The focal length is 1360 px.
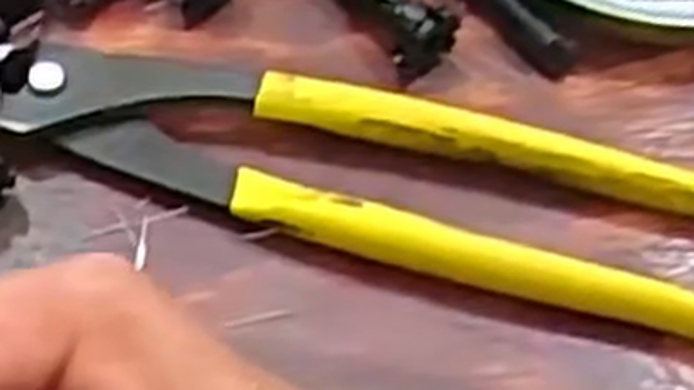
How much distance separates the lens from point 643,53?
1.320 ft

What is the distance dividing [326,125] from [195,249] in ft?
0.161

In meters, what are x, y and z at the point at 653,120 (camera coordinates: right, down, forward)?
(0.087, -0.022, 0.394)

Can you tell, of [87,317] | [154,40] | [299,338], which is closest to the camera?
[87,317]

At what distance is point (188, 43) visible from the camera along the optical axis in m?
0.388

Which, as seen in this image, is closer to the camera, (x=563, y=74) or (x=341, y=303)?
(x=341, y=303)

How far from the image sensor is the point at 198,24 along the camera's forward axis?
39.0cm

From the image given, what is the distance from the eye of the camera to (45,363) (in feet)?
0.678

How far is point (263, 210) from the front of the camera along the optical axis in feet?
1.149

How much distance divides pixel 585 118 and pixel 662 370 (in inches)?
3.02

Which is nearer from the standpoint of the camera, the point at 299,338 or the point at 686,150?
the point at 299,338

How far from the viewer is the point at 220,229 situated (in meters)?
0.358

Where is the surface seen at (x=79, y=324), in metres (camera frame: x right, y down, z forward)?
(-0.041, 0.020, 0.208)

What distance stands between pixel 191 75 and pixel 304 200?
51 mm

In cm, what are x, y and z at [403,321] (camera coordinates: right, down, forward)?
(1.4, 3.2, 35.4)

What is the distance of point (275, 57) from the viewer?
1.276 ft

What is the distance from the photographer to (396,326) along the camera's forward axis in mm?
353

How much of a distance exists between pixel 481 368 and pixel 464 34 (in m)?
0.102

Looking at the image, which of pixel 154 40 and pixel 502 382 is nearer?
pixel 502 382

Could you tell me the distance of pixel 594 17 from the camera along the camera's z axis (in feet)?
1.329

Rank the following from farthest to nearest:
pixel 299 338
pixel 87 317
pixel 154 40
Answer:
pixel 154 40, pixel 299 338, pixel 87 317

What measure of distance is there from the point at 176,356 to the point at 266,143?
0.540 ft
